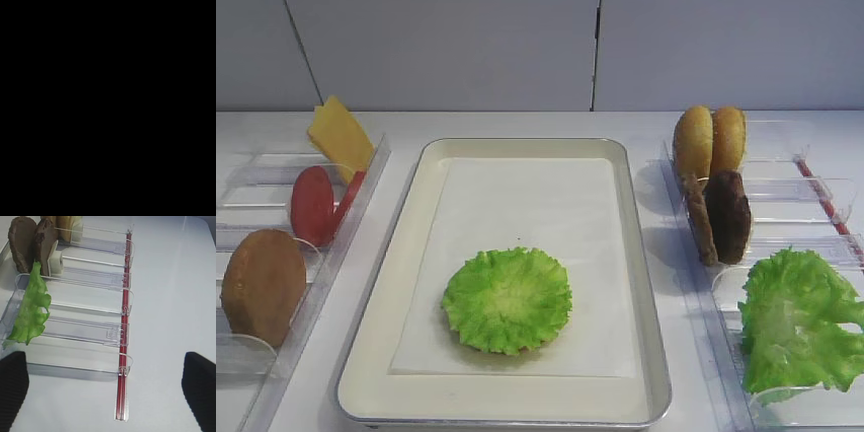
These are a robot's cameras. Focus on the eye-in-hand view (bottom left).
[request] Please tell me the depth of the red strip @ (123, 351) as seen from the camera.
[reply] About 32.0 centimetres
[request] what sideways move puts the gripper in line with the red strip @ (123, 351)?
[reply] Right 2.5 centimetres
